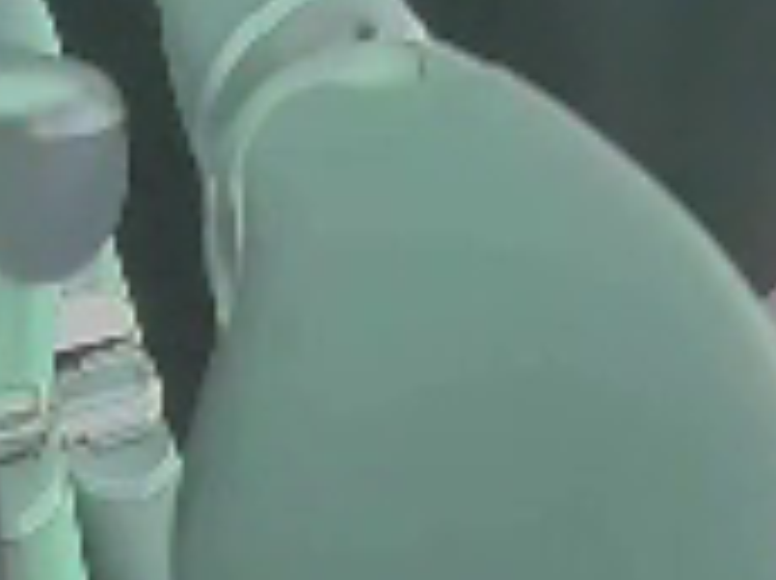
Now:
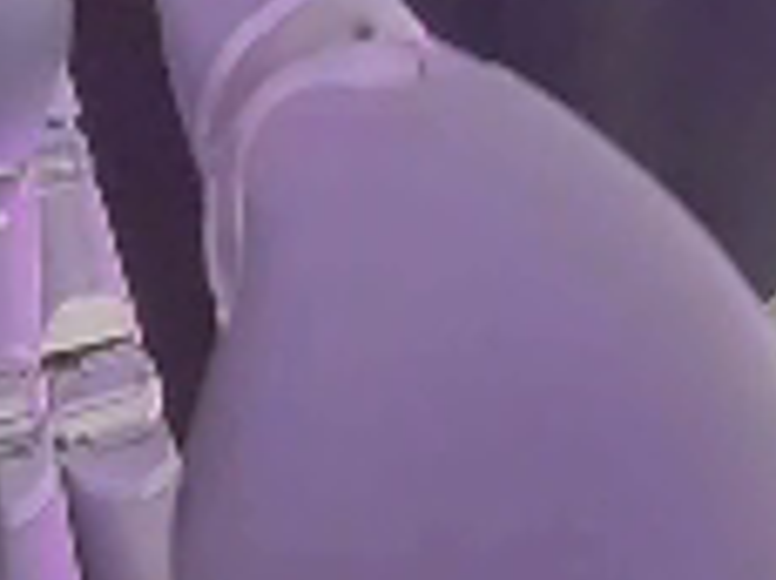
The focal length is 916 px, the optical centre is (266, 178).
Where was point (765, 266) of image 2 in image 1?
[762, 266]
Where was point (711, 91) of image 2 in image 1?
[704, 92]
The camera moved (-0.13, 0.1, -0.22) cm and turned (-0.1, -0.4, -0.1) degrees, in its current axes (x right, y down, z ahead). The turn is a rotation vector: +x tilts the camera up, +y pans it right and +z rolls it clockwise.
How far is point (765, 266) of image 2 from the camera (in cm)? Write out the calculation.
In image 1: (762, 266)
Lens distortion: too large to triangulate
Depth ≈ 114.1 cm
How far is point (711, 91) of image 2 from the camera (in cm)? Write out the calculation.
In image 1: (704, 92)
Lens distortion: too large to triangulate
Depth ≈ 105.4 cm
